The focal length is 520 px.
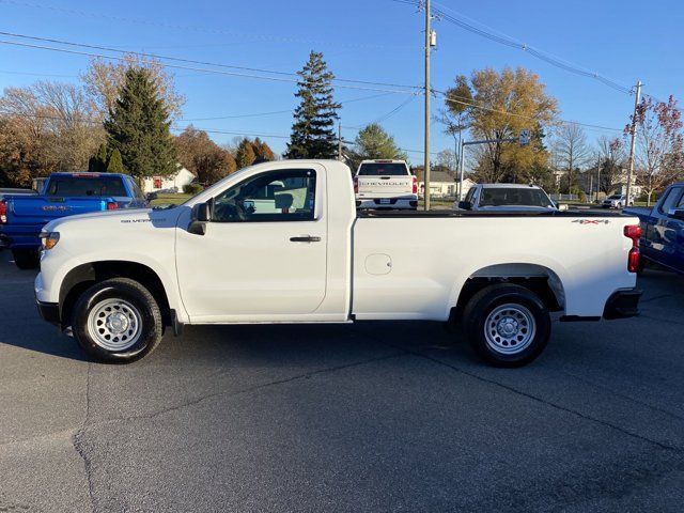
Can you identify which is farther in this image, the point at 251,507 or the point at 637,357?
the point at 637,357

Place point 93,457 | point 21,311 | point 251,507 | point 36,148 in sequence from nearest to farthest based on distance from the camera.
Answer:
point 251,507, point 93,457, point 21,311, point 36,148

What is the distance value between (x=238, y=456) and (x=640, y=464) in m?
2.64

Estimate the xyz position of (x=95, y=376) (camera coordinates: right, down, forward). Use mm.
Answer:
(-2304, 1125, 4883)

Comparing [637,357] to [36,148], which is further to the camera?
[36,148]

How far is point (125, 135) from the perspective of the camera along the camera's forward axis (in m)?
46.7

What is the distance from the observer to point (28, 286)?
9.16 metres

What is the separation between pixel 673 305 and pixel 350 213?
619 centimetres

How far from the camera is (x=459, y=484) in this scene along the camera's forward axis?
3.16 m

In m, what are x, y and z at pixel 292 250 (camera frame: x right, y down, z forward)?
(-0.47, -0.06, 4.95)

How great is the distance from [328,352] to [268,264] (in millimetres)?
1297

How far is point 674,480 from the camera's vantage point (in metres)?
3.21

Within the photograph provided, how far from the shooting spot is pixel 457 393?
4.53 m

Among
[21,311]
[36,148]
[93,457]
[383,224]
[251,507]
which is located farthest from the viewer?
[36,148]

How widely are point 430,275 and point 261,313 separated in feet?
5.50

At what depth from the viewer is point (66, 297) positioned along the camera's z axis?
5.25 meters

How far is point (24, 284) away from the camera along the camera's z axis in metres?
9.35

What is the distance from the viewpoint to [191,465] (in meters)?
3.36

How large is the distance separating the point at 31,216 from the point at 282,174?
7289 millimetres

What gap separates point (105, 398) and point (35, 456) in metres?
0.96

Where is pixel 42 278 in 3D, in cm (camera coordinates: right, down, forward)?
(-288, 21, 501)

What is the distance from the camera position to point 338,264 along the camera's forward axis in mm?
4992

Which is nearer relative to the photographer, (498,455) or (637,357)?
(498,455)
